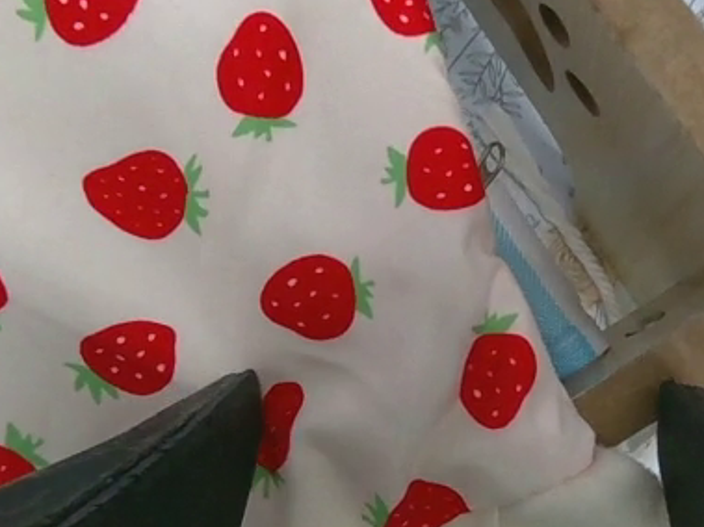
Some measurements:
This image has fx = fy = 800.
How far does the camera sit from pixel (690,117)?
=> Measured from the camera, pixel (690,117) is 12.2 cm away.
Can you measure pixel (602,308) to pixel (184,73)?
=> In the real scene, pixel (602,308) and pixel (184,73) are separated by 17.2 cm, point to point.
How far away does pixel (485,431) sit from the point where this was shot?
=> From the viewpoint of this photo, pixel (485,431) is 13.5 cm away.
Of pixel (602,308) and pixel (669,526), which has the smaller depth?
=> Between pixel (602,308) and pixel (669,526), the one that comes first in depth is pixel (669,526).
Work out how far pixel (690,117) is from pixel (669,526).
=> The estimated distance from pixel (669,526) to pixel (690,117) is 7.0 cm.
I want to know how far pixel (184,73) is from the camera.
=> The range from the camera to pixel (184,73) is 14.2 cm.
